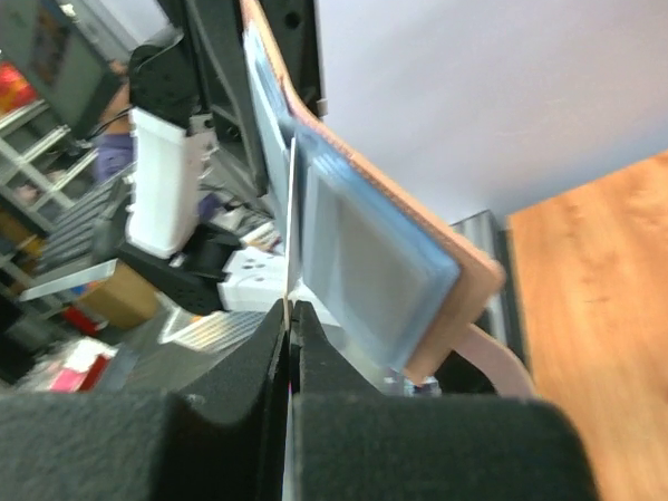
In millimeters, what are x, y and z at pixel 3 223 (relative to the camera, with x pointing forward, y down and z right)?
(4040, -234, -2879)

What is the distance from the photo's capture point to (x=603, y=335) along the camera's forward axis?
0.499 metres

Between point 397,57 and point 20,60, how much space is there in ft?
1.850

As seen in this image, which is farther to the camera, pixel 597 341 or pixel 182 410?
pixel 597 341

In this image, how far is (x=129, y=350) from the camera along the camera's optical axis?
3.558m

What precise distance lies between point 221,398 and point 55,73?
74.8 cm

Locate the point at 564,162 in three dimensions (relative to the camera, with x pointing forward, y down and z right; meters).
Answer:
(0.696, -0.126, 0.329)

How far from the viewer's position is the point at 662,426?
408 mm

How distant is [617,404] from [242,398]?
18.54 inches

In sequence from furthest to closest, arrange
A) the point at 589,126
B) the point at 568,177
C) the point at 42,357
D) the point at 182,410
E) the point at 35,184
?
1. the point at 35,184
2. the point at 42,357
3. the point at 568,177
4. the point at 589,126
5. the point at 182,410

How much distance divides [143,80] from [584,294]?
50.0 centimetres

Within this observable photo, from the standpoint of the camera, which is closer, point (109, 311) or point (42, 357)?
point (42, 357)

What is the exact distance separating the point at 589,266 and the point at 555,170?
7.51 inches

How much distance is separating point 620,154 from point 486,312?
0.967 feet

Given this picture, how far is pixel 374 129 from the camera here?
0.718m

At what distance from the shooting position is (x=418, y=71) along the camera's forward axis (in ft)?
2.150

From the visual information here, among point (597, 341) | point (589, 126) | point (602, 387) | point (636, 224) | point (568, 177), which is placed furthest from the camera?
point (568, 177)

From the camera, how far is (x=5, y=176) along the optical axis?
3791 mm

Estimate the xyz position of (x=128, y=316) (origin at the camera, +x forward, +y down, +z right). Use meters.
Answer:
(3.967, 0.554, -1.728)

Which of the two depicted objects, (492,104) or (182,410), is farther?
(492,104)

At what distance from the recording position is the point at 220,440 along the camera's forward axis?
1.74 inches

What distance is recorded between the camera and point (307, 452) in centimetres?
3.2

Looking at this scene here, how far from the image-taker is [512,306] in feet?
1.997
